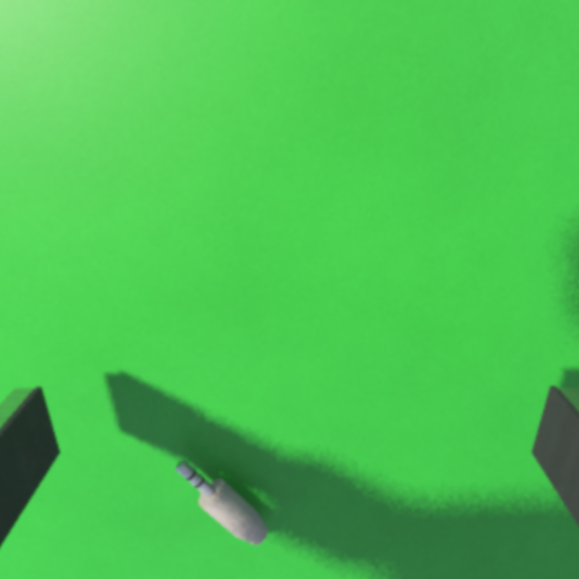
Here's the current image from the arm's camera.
Find the depth of the plug. (Unit: inches)
5.4 inches
How far would my fingertips travel in a straight line to get to the surface at (140, 121) (inches)?
2.7 inches
Which way to the plug from the tool tip, left or right?
left
In the hand cam, gripper up or down to aim squarely at the plug?
down
